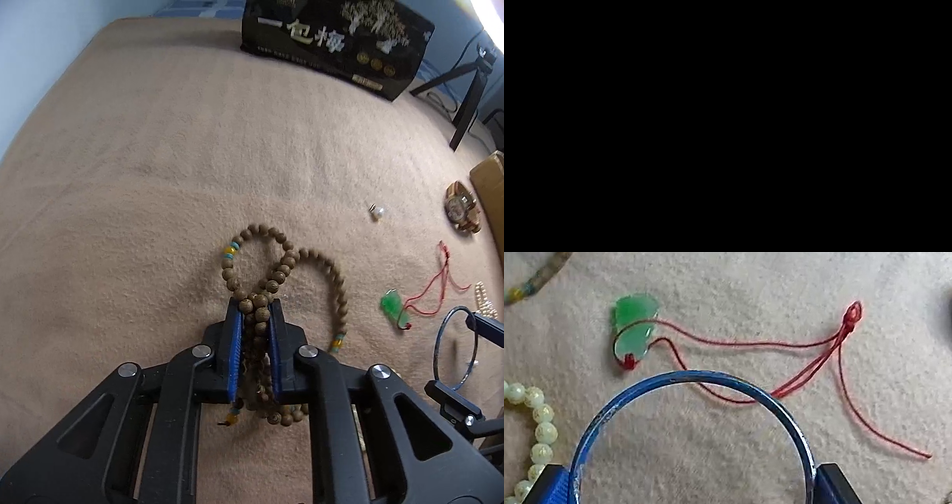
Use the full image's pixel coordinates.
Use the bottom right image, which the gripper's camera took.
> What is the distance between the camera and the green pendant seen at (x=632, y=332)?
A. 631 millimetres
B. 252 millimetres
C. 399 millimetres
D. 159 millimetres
D.
